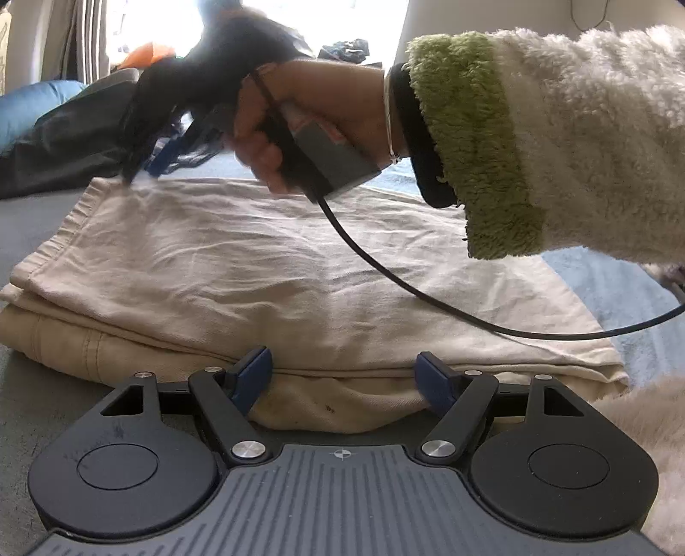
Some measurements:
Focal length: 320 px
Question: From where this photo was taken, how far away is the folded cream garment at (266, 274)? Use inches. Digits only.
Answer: 8

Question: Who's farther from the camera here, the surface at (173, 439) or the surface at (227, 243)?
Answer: surface at (227, 243)

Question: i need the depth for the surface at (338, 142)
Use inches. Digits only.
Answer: 6

